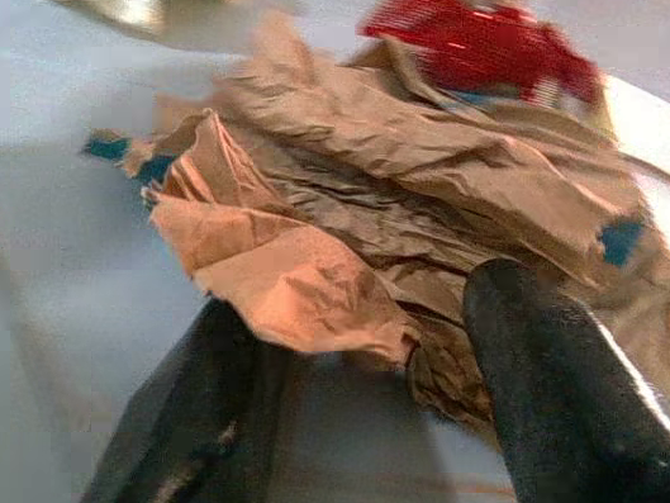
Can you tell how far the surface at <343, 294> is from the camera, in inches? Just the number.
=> 3.7
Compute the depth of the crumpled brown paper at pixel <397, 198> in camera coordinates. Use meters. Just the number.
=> 0.117
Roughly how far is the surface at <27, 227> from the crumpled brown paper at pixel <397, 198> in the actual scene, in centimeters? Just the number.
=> 7.9
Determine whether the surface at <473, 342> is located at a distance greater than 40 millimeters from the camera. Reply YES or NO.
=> YES
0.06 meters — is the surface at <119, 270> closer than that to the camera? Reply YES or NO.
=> NO
